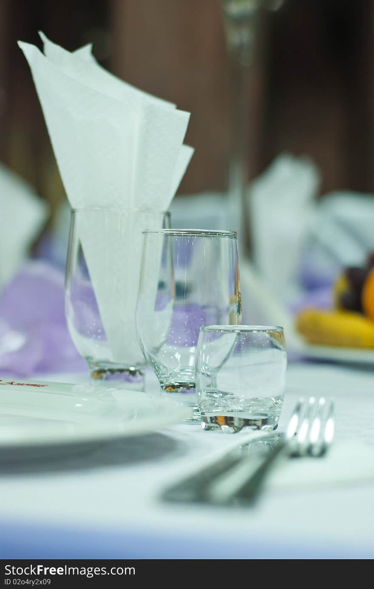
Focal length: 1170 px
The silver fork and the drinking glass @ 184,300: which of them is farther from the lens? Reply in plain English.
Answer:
Of the silver fork and the drinking glass @ 184,300, the camera is farther from the drinking glass.
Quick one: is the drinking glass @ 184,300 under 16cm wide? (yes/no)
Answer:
Yes
